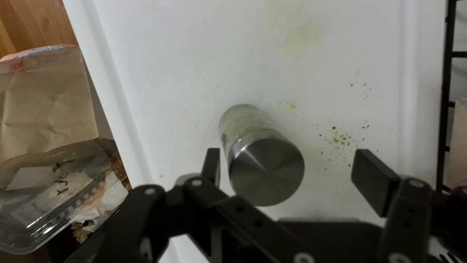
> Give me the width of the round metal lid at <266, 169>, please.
Roughly 4.5cm.
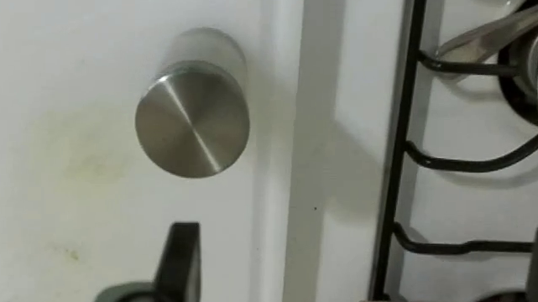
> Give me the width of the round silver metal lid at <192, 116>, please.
Roughly 4.5cm.
